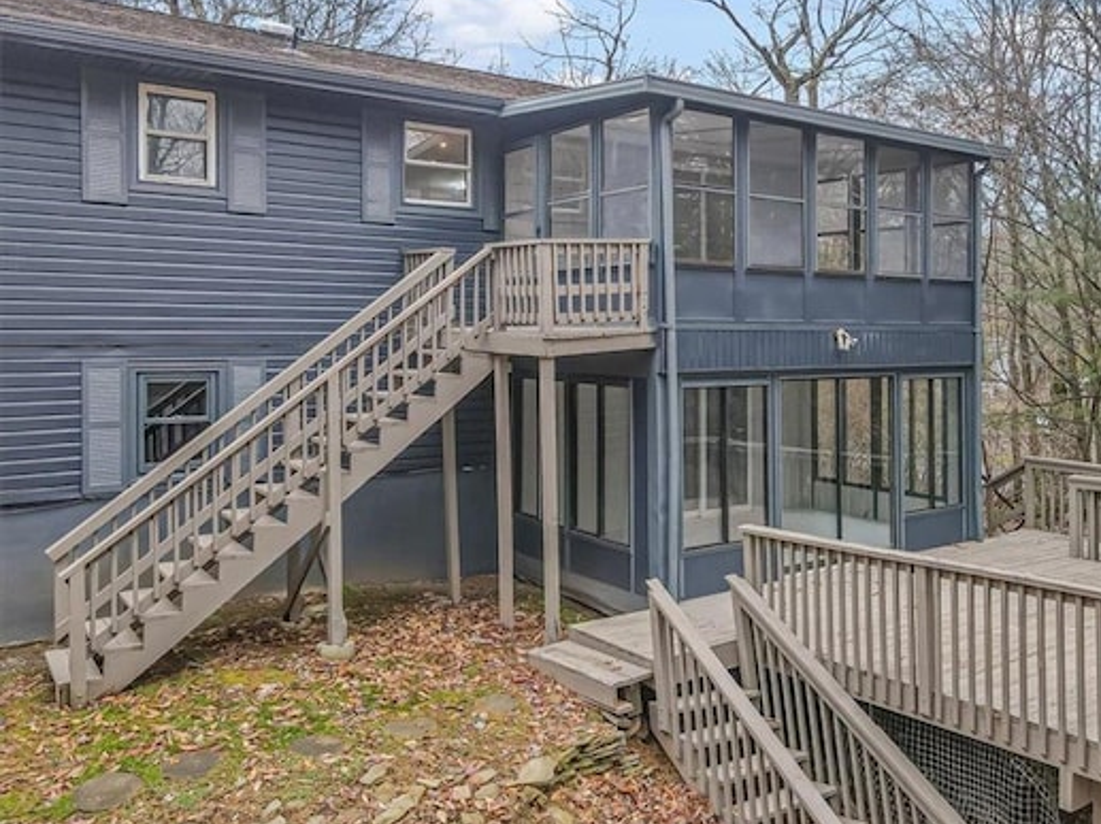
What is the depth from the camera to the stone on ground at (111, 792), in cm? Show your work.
Opposite edges: (73, 806), (140, 778)
Real span across the view ≈ 41.4 cm
Span in the image = √((140 − 73)² + (806 − 778)²) = 73 px
Focal length ≈ 930 px
Distance = focal length × real span / span in the image = 930 × 41.4 / 73 = 527.4 cm
